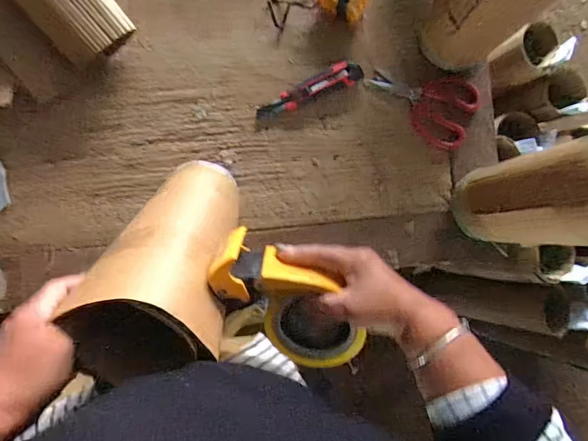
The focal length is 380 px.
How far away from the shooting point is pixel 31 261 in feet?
1.99

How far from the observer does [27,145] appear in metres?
0.59

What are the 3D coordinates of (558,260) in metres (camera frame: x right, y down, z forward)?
(0.629, 0.095, 0.915)

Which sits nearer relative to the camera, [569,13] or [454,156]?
[454,156]

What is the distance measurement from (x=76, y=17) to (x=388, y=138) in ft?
1.64

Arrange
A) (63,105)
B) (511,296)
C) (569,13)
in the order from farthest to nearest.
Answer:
(569,13) > (511,296) > (63,105)

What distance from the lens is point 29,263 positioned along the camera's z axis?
60.6 centimetres

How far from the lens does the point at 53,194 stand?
23.80 inches

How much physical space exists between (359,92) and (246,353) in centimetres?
44.5

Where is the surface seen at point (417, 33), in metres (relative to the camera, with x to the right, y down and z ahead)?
(0.200, -0.303, 0.624)

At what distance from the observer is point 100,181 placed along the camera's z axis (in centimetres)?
61.5

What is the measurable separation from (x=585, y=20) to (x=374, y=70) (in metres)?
1.14

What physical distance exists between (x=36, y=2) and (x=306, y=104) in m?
0.41

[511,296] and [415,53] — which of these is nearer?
[415,53]

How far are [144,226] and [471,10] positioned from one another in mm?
471

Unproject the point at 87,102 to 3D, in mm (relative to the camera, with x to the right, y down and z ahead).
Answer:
(-320, -183, 596)

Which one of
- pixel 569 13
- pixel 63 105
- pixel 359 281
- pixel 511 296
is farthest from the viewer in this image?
pixel 569 13

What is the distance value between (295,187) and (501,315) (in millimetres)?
755

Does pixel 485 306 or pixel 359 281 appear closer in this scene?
pixel 359 281

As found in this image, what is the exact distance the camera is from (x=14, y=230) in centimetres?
60.5

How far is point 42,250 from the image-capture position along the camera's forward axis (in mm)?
605

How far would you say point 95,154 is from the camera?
61.1cm

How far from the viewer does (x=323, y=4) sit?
60.1cm
